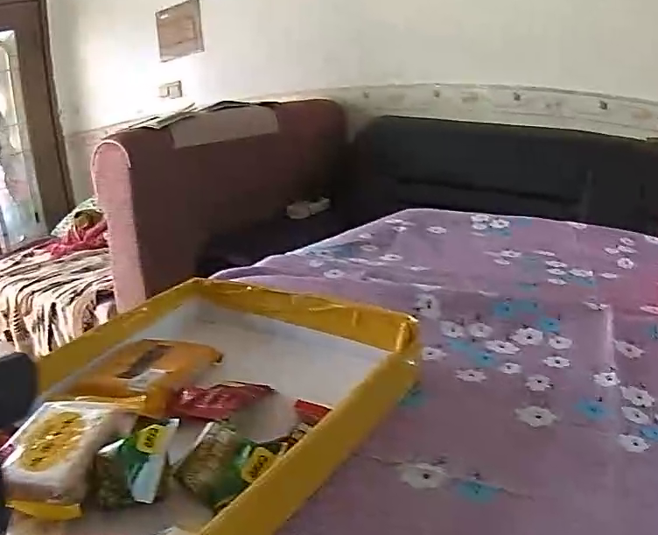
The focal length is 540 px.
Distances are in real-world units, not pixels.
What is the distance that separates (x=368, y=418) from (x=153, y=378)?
0.152 meters

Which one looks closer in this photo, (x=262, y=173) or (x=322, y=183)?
(x=262, y=173)

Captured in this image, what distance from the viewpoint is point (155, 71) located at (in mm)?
2652

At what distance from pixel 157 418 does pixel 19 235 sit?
3267 millimetres

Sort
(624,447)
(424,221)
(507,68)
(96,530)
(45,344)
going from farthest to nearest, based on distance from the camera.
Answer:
(45,344)
(507,68)
(424,221)
(624,447)
(96,530)

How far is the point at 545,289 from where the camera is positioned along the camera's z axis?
0.541 m

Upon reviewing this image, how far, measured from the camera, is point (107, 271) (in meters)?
2.006

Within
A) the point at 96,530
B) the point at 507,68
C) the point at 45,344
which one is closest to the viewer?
the point at 96,530

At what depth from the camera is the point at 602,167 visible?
1437mm

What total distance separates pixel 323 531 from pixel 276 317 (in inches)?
8.99

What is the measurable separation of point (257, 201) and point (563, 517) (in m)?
1.588

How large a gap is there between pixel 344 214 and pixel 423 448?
158.2cm

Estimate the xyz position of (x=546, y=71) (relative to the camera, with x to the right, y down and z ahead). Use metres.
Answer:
(0.714, -0.703, 1.648)

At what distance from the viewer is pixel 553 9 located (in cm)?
157.1

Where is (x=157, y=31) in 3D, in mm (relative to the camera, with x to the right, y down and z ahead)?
(-864, -1290, 2552)

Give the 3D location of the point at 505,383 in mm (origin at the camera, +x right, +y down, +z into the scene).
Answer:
(127, 79, 366)

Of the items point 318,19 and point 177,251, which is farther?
point 318,19

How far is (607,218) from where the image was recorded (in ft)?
4.638

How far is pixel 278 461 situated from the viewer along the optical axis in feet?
0.771

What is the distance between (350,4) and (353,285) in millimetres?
1823

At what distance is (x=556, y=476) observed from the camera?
26.9 centimetres

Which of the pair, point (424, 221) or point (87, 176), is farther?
point (87, 176)

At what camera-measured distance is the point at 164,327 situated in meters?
0.455
